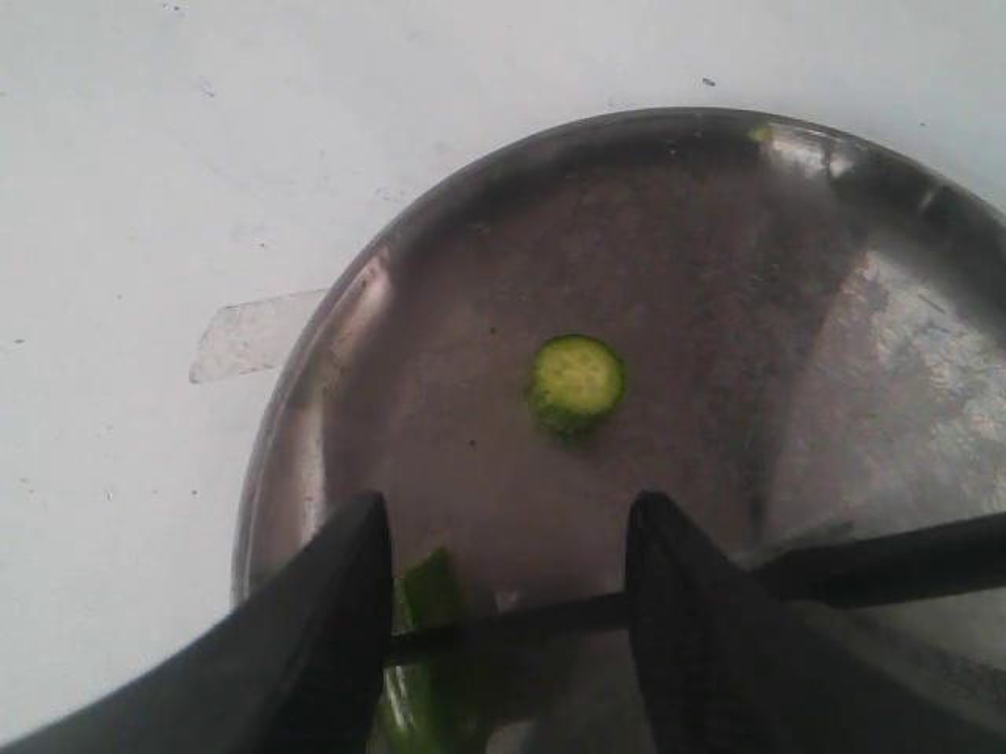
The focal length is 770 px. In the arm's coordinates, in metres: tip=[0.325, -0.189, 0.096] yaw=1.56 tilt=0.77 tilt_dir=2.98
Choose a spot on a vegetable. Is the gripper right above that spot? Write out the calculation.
Vegetable: pixel (422, 701)
Going straight down, the gripper lands at: (463, 592)
Gap right in the picture ≈ -0.009 m
Gap up in the picture ≈ -0.023 m
Picture right, in the arm's axes = (cos(yaw), sin(yaw)) = (cos(1.56), sin(1.56)) = (0.011, 1.000)
Picture up, in the arm's axes = (-sin(yaw), cos(yaw)) = (-1.000, 0.011)
Move = gap right · picture right + gap up · picture up = -0.009 · (0.011, 1.000) + (-0.023) · (-1.000, 0.011) = (0.023, -0.009) m
Target = tip + move = (0.325, -0.189) + (0.023, -0.009) = (0.348, -0.198) m
Distance to move = √(0.023² + (-0.009)²) = 0.025 m
Lined up (within 0.02 m)? 0.025 ≥ 0.02, so no
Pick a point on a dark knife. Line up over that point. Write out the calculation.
Dark knife: pixel (550, 624)
Going straight down, the gripper lands at: (463, 592)
Gap right in the picture ≈ 0.022 m
Gap up in the picture ≈ -0.007 m
Picture right, in the arm's axes = (cos(yaw), sin(yaw)) = (cos(1.56), sin(1.56)) = (0.011, 1.000)
Picture up, in the arm's axes = (-sin(yaw), cos(yaw)) = (-1.000, 0.011)
Move = gap right · picture right + gap up · picture up = 0.022 · (0.011, 1.000) + (-0.007) · (-1.000, 0.011) = (0.007, 0.022) m
Target = tip + move = (0.325, -0.189) + (0.007, 0.022) = (0.332, -0.167) m
Distance to move = √(0.007² + 0.022²) = 0.023 m
Lined up to begin with (within 0.02 m)? 0.023 ≥ 0.02, so no
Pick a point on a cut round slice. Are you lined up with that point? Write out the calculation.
Cut round slice: pixel (576, 380)
Going straight down, the gripper lands at: (463, 592)
Gap right in the picture ≈ 0.026 m
Gap up in the picture ≈ 0.050 m
Picture right, in the arm's axes = (cos(yaw), sin(yaw)) = (cos(1.56), sin(1.56)) = (0.011, 1.000)
Picture up, in the arm's axes = (-sin(yaw), cos(yaw)) = (-1.000, 0.011)
Move = gap right · picture right + gap up · picture up = 0.026 · (0.011, 1.000) + 0.050 · (-1.000, 0.011) = (-0.050, 0.027) m
Target = tip + move = (0.325, -0.189) + (-0.050, 0.027) = (0.275, -0.162) m
Distance to move = √((-0.050)² + 0.027²) = 0.057 m
Lined up (within 0.02 m)? 0.057 ≥ 0.02, so no
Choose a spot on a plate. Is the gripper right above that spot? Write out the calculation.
Plate: pixel (818, 363)
Going straight down, the gripper lands at: (463, 592)
Gap right in the picture ≈ 0.101 m
Gap up in the picture ≈ 0.065 m
Picture right, in the arm's axes = (cos(yaw), sin(yaw)) = (cos(1.56), sin(1.56)) = (0.011, 1.000)
Picture up, in the arm's axes = (-sin(yaw), cos(yaw)) = (-1.000, 0.011)
Move = gap right · picture right + gap up · picture up = 0.101 · (0.011, 1.000) + 0.065 · (-1.000, 0.011) = (-0.064, 0.102) m
Target = tip + move = (0.325, -0.189) + (-0.064, 0.102) = (0.261, -0.087) m
Distance to move = √((-0.064)² + 0.102²) = 0.120 m
Lined up (within 0.02 m)? 0.120 ≥ 0.02, so no
